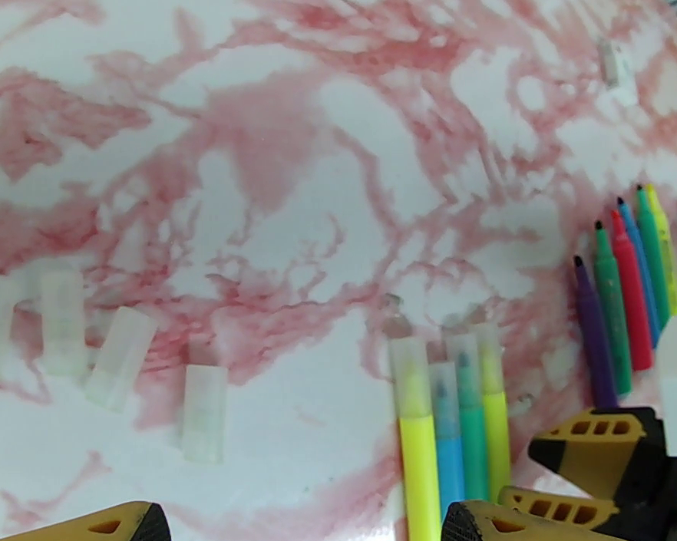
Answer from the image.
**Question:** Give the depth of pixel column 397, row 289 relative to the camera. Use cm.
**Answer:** 23.6

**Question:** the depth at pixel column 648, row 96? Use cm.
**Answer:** 41.7

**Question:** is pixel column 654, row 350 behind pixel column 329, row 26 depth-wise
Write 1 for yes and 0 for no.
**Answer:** 1

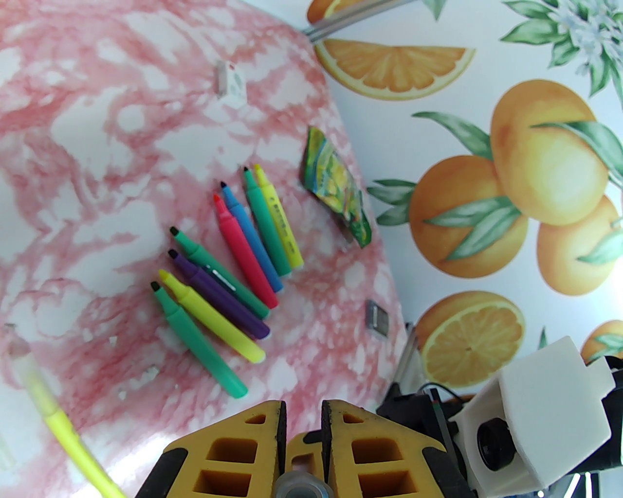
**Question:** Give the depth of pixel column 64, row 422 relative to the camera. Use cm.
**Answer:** 12.5

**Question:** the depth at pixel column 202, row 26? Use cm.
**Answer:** 31.1

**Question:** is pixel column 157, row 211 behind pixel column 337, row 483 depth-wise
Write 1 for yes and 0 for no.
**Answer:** 1

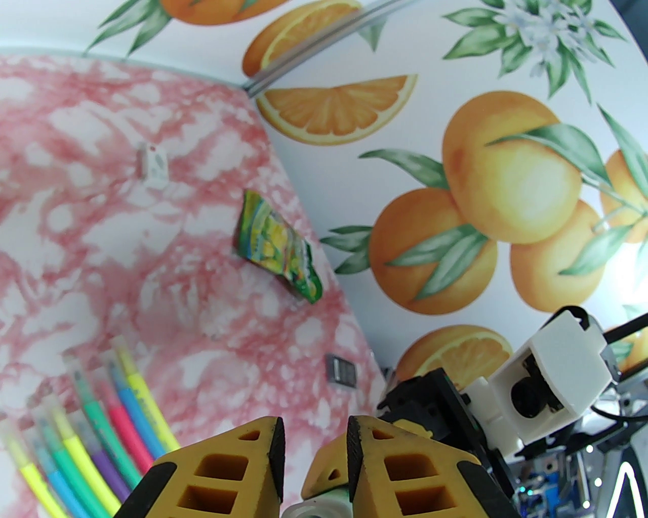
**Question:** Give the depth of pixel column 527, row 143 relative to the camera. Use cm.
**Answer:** 53.4

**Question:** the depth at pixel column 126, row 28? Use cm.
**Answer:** 33.1

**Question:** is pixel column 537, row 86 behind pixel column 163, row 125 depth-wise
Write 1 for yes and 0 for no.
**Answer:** 1

